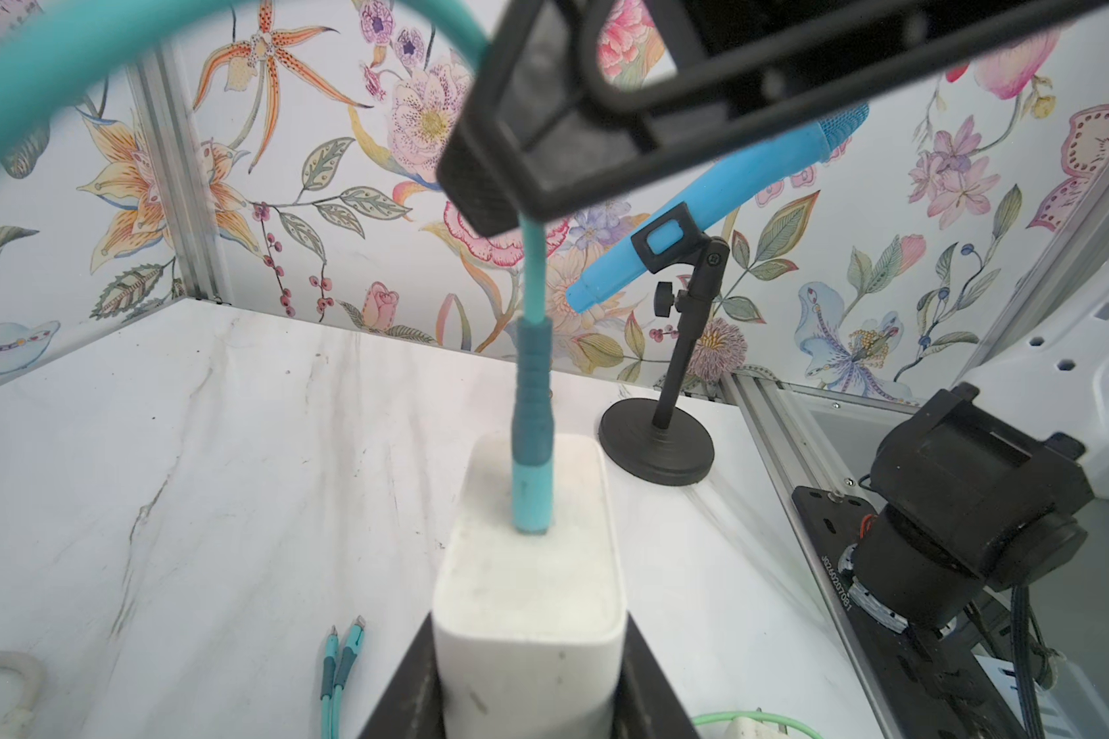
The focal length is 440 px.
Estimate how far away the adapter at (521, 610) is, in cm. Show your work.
True size ≈ 3.0 cm
Edge pixels: (432, 610), (626, 610)
Size in the image = 626 - 432 = 194 px
Depth = focal length · true size / size in the image = 440 · 3.0 / 194 = 6.8 cm
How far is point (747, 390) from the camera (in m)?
0.560
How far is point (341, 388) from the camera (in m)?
0.452
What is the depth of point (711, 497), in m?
0.394
